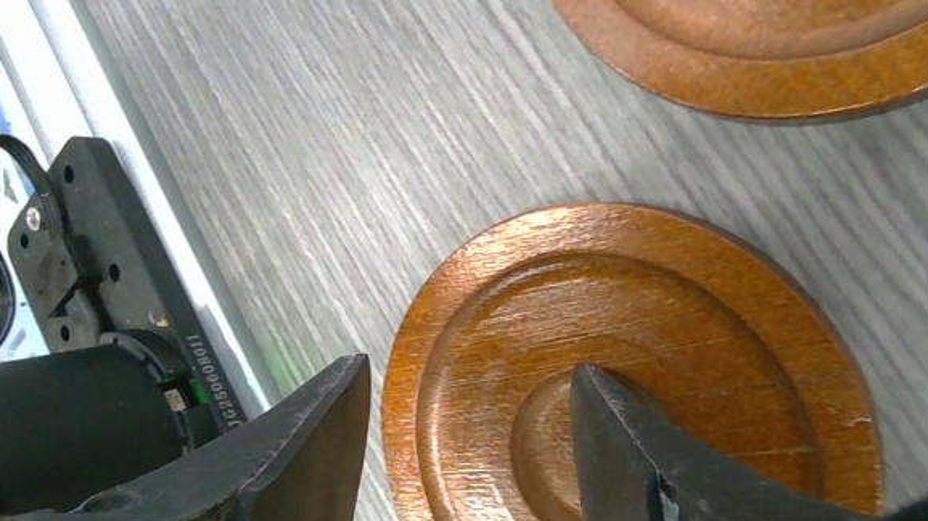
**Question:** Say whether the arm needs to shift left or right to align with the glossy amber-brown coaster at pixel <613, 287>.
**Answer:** right

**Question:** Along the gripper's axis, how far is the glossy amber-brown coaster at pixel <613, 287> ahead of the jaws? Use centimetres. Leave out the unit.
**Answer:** 0.9

